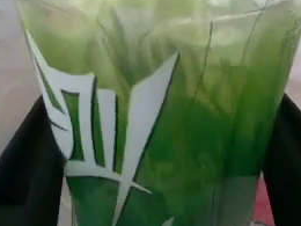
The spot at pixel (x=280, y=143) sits 9.8 cm from the camera.
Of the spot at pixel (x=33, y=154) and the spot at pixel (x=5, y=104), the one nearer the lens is the spot at pixel (x=33, y=154).
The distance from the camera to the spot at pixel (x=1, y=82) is 16.2 cm.
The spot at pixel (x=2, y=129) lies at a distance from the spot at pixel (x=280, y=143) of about 13.1 cm.
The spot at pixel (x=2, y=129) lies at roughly 17.9 cm from the camera.
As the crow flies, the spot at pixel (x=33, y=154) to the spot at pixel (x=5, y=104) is 8.9 cm.
